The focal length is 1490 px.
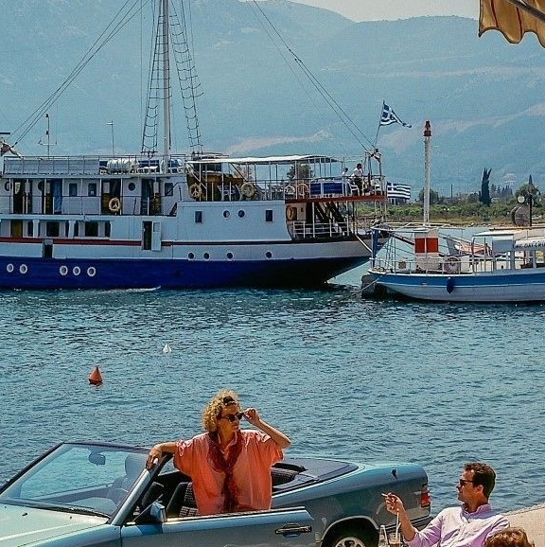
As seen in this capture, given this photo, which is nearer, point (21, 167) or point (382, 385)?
point (382, 385)

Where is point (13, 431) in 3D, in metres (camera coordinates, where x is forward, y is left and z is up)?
(30.32, 5.33, -3.24)

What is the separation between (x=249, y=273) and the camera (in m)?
72.8

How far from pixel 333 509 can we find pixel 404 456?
52.5 feet

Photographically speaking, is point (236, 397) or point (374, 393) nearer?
point (236, 397)

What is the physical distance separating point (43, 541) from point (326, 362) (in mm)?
36017

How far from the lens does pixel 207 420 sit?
370 inches

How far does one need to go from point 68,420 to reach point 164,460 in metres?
23.0

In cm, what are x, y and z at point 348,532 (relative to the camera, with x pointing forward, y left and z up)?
(1002, -52, -175)

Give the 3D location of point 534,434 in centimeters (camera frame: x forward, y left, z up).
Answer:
(2807, -491, -303)

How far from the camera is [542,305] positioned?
64.0m

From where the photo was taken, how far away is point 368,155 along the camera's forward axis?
244 ft

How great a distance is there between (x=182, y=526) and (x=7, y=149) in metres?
67.7

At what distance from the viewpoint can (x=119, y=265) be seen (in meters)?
72.6

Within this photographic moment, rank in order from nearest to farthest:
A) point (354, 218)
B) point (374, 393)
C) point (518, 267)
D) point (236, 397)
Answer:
point (236, 397) < point (374, 393) < point (518, 267) < point (354, 218)

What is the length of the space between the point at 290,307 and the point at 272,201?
7.94 m

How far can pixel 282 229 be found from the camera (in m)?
72.2

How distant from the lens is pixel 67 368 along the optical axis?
4345 cm

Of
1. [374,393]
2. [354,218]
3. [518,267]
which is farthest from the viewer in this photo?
[354,218]

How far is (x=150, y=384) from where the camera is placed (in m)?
39.4

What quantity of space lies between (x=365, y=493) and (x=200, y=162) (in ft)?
208

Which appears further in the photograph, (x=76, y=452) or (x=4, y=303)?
(x=4, y=303)

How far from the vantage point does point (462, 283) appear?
65.3 meters
